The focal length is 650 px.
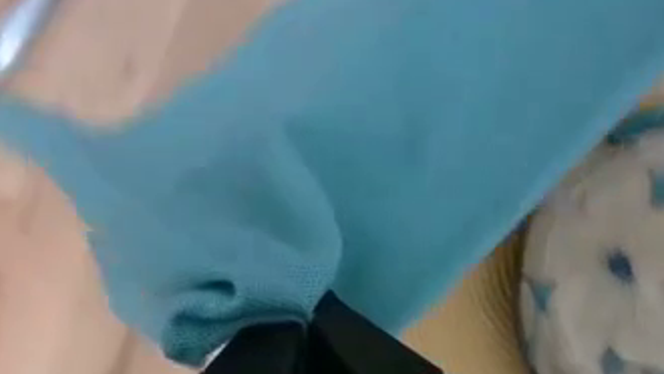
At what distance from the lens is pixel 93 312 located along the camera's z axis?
0.342m

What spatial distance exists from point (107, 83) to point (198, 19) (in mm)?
62

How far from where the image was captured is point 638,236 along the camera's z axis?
42.2 centimetres

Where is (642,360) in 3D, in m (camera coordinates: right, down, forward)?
(0.187, 0.107, 0.420)

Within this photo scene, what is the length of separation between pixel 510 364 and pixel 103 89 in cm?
28.8

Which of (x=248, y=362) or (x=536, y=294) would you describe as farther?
(x=536, y=294)

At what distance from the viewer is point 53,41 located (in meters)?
0.339

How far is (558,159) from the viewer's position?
13.3 centimetres

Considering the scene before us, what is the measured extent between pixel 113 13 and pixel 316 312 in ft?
0.989

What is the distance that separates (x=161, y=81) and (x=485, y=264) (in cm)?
21.8

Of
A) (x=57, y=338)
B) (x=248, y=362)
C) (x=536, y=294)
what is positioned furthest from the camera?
(x=536, y=294)

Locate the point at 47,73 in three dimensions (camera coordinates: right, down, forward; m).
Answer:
(-0.155, -0.062, 0.338)

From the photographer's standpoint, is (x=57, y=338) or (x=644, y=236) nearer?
(x=57, y=338)

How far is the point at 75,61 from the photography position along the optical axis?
1.124 ft

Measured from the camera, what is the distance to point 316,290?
107mm

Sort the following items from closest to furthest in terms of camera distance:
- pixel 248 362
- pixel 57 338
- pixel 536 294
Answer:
pixel 248 362, pixel 57 338, pixel 536 294

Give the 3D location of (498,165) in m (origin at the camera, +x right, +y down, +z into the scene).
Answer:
(0.031, -0.004, 0.131)

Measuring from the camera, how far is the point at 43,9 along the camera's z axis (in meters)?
0.338

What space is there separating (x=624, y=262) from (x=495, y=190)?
1.064 feet

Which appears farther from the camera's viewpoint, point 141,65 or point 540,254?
point 540,254

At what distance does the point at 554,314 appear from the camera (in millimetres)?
401

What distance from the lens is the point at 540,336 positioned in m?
0.390

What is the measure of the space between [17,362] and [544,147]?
307 millimetres
